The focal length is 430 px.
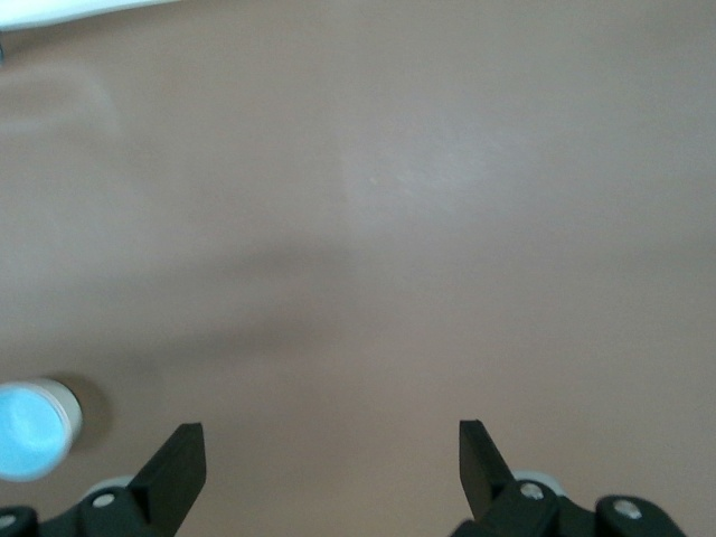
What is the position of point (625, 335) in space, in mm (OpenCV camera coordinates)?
(377, 92, 612)

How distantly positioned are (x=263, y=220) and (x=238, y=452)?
0.332 meters

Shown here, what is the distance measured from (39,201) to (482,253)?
59.7cm

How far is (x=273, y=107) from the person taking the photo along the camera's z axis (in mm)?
560

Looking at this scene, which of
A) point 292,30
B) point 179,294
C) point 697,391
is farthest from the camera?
point 697,391

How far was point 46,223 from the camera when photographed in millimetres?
572

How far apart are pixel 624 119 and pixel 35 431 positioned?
34.47 inches

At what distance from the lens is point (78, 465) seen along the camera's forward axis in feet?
2.011

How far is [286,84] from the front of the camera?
1.827 feet

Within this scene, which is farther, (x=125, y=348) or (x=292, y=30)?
(x=125, y=348)

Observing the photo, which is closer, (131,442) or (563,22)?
(563,22)

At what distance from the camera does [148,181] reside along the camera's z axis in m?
0.569

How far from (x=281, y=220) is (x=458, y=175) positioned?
24.3cm

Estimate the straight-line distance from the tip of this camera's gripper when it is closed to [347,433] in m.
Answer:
0.485

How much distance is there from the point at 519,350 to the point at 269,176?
0.421m

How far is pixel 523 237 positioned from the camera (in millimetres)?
590

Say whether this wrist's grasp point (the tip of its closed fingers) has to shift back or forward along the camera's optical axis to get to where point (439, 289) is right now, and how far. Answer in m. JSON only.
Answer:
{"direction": "forward", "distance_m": 0.433}

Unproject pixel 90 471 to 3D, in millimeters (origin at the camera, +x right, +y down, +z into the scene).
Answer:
(-388, 289, 614)

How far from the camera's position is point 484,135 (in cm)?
57.1

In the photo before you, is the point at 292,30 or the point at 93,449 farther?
the point at 93,449

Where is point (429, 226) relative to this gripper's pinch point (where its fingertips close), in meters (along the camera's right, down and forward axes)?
(0.103, -0.119, 0.422)

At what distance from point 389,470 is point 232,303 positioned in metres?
0.329

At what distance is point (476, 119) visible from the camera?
56.8cm

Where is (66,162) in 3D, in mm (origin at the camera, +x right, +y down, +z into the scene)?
(-387, -141, 563)

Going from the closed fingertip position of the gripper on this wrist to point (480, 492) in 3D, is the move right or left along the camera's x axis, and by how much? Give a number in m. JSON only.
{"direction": "right", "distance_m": 0.045}

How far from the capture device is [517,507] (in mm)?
98

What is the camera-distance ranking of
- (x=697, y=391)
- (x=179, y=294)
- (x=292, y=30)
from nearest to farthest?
1. (x=292, y=30)
2. (x=179, y=294)
3. (x=697, y=391)
